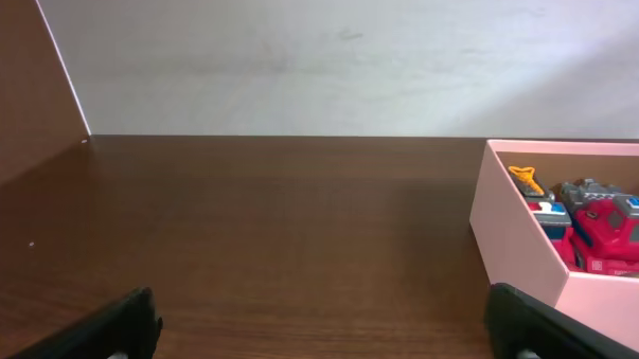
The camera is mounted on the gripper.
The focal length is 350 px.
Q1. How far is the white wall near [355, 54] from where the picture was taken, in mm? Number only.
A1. 567

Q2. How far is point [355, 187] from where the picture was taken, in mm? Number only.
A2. 475

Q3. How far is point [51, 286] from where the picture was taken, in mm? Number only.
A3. 341

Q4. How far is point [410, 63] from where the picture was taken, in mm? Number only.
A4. 562

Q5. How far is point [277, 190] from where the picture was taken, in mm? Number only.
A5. 480

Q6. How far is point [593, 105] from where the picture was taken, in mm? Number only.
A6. 554

